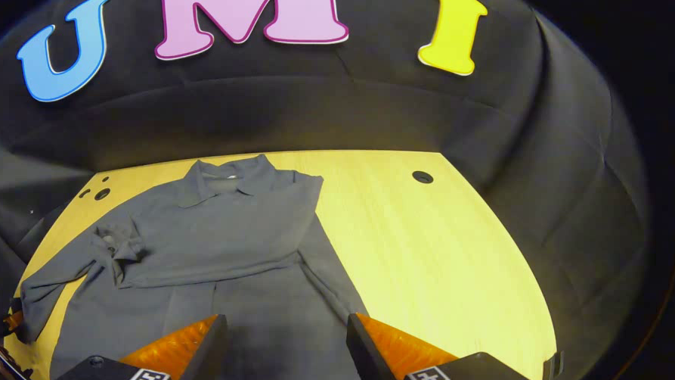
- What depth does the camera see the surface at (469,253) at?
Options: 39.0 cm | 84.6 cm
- 39.0 cm
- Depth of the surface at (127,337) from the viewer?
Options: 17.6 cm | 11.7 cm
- 17.6 cm
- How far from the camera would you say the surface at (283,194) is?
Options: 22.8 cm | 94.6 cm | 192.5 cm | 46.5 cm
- 46.5 cm
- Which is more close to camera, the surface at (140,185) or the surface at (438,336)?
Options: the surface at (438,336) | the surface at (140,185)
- the surface at (438,336)
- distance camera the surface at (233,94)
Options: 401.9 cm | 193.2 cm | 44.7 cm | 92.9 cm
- 44.7 cm
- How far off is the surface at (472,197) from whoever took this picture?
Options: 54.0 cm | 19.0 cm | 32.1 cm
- 54.0 cm
